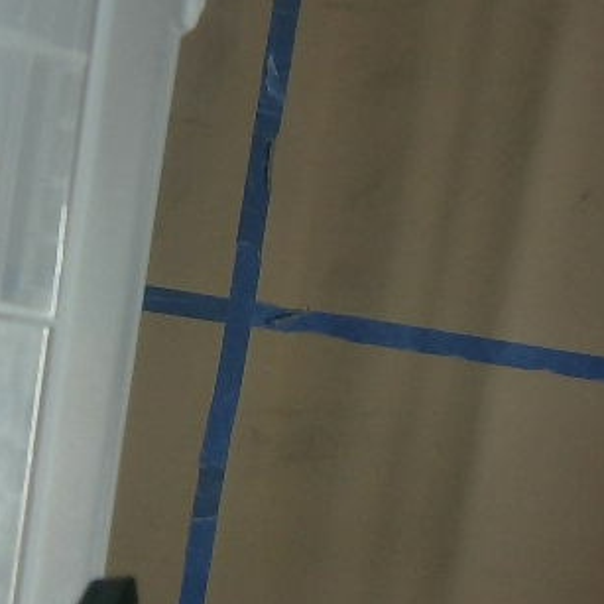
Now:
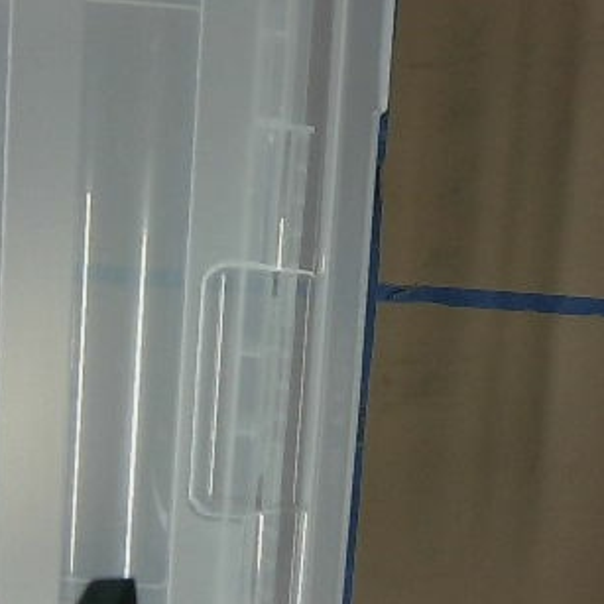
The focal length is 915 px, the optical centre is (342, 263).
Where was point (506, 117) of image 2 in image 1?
[452, 90]
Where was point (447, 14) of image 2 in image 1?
out of view
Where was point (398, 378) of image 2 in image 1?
[272, 433]
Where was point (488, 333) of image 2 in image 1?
[400, 382]
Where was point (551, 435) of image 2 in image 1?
[472, 525]
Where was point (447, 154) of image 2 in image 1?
[367, 133]
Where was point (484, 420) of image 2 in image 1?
[384, 497]
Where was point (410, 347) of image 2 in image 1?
[292, 392]
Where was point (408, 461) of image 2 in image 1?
[276, 544]
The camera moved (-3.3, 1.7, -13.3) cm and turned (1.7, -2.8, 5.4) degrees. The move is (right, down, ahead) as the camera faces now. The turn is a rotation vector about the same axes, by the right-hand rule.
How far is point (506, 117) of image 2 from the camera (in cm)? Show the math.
In image 1: (452, 90)
Lens distortion: small
Without the rotation = (452, 90) rotated by (-1.7, 2.8, -5.4) degrees = (481, 105)
Parallax in x = 481 - 506 = -25 px
Pixels from centre = 481 - 342 = 139 px
Depth = (focal length · move right - pixels from centre · move ahead) / parallax = (915 · (-3.3) - 139 · (-13.3)) / (-25) = (-3019.5 - (-1848.7)) / (-25) = -1170.8 / (-25) = 46.8 cm
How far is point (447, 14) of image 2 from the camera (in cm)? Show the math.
In image 1: out of view, so can't triangulate
Estimated depth ≈ 46.9 cm
